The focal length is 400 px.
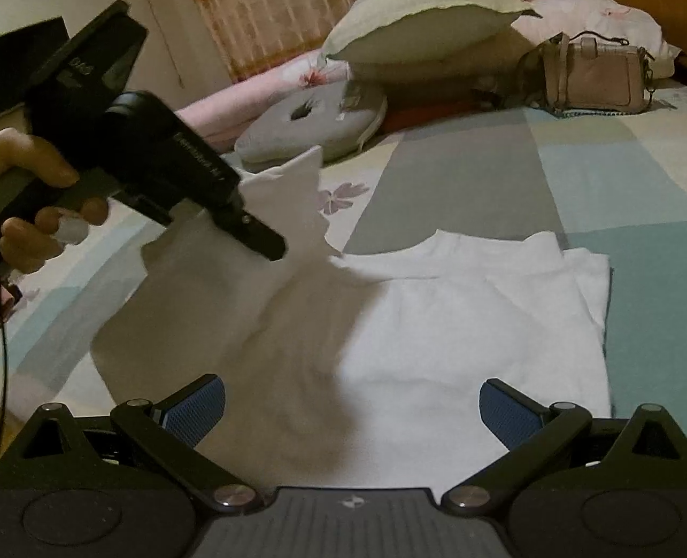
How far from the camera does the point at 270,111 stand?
84.6cm

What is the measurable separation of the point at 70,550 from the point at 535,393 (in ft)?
0.76

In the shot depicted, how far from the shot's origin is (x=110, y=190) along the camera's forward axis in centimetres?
19.8

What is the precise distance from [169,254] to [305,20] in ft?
8.50

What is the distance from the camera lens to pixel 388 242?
1.394ft

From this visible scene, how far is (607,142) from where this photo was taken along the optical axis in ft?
1.52

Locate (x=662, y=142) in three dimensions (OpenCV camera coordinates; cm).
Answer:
(46.2, -20.3, 41.9)

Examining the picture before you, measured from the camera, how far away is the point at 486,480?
59mm

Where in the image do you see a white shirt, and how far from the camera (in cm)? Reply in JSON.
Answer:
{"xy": [421, 327], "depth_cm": 28.3}

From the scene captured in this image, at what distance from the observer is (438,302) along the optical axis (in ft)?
0.97

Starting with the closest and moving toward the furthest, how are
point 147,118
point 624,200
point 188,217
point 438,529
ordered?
point 438,529 → point 147,118 → point 188,217 → point 624,200

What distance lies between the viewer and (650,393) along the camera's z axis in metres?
0.18

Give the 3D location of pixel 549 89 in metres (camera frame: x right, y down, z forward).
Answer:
(0.390, -0.365, 0.626)

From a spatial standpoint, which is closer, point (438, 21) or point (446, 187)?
point (446, 187)

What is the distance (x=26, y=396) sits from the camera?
40.8cm

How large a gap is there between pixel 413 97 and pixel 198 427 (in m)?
0.86

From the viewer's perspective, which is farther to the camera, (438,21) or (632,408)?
(438,21)

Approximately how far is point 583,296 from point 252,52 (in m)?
2.81
